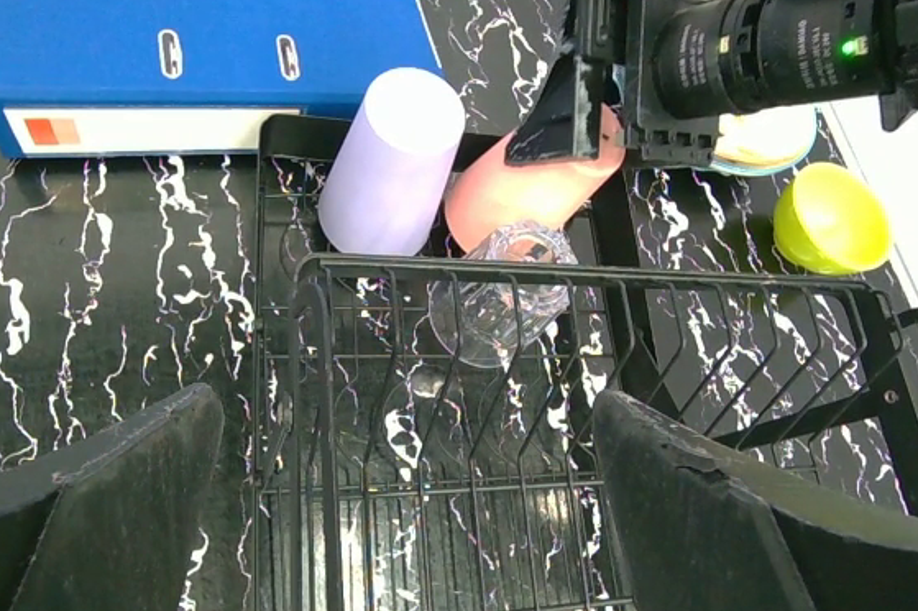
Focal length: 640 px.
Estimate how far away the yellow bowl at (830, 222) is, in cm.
61.1
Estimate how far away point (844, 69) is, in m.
0.266
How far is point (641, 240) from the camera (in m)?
0.587
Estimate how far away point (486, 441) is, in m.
0.481
